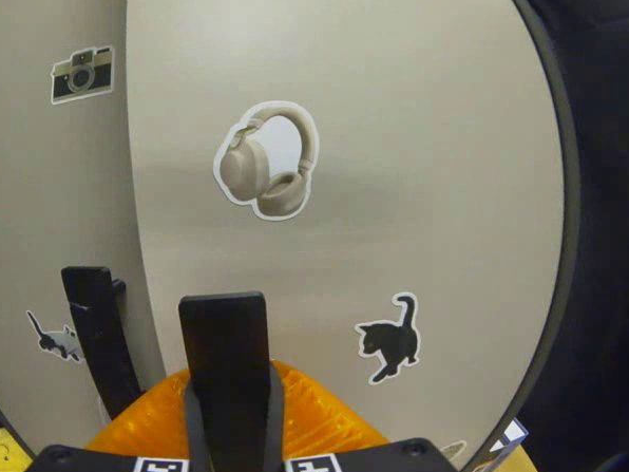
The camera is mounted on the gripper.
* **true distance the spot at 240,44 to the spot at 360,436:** 176 millimeters
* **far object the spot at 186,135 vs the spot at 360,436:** The spot at 186,135
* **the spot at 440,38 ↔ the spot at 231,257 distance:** 161 millimeters
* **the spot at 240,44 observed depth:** 125 millimeters
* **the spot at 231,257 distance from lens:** 142 millimeters
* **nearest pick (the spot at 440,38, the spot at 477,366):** The spot at 440,38
